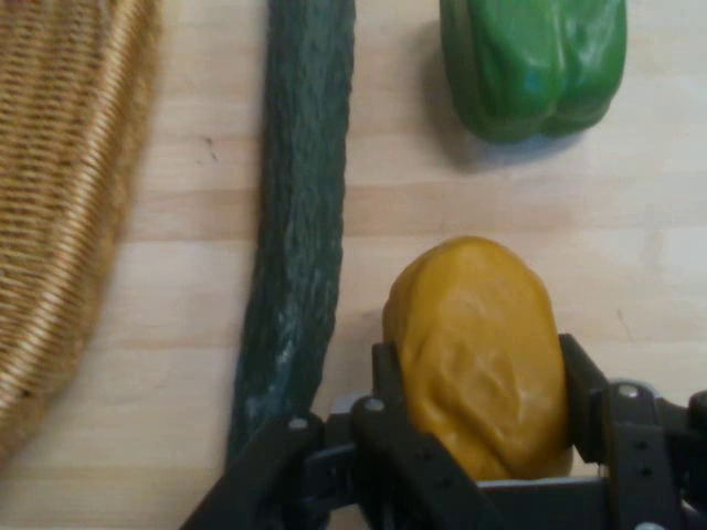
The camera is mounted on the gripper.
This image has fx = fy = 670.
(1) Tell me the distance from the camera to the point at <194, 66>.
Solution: 12.4 in
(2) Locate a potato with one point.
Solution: <477, 342>
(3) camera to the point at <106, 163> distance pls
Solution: 11.0 in
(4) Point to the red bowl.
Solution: There isn't a red bowl in this view.
